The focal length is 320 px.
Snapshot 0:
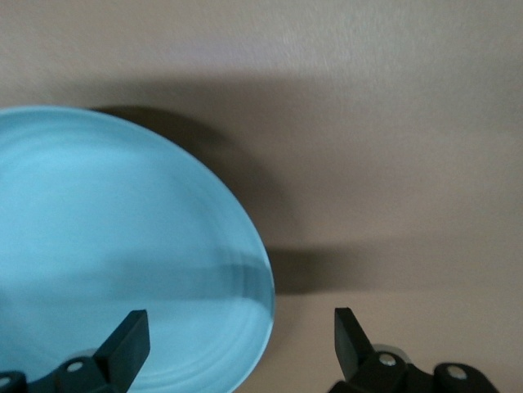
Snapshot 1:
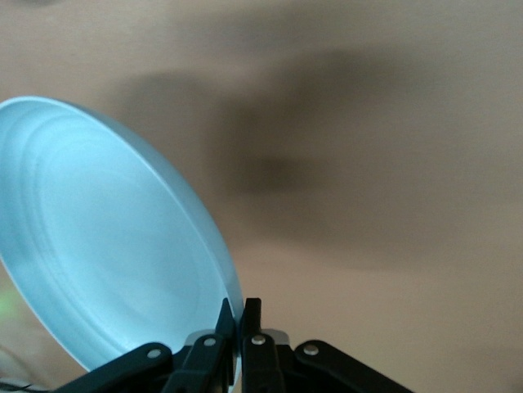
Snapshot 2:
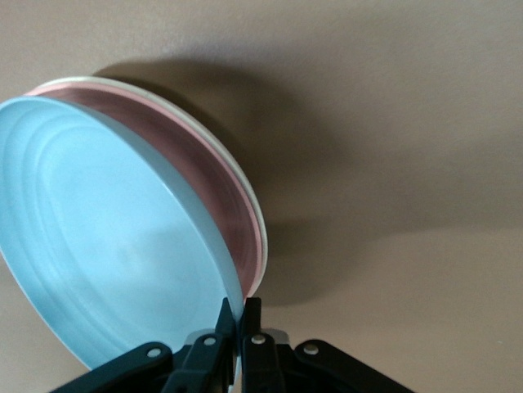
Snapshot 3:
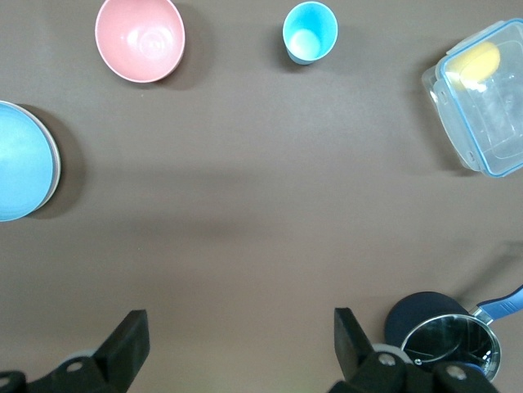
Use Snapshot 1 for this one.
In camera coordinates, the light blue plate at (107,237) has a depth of 0.176 meters.
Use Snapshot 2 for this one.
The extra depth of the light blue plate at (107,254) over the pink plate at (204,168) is 0.029 meters.
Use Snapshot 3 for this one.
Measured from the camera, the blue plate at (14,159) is 0.541 meters away.
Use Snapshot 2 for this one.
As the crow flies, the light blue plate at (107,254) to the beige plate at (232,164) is 0.090 meters.
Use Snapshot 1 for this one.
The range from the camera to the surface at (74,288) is 0.192 meters.
